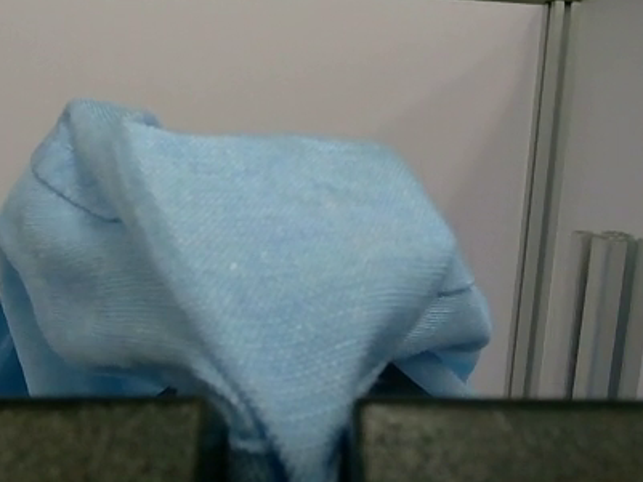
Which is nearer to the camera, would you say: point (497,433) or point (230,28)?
Point (497,433).
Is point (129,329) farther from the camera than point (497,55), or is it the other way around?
Probably point (497,55).
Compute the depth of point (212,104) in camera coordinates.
Somewhere near 62 centimeters.
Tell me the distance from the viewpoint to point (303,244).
Close to 8 centimeters.
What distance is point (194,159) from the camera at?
Close to 9 centimeters.
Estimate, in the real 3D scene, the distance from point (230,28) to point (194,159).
Around 56 centimeters.
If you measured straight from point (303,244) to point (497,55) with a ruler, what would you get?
65 centimeters or so.
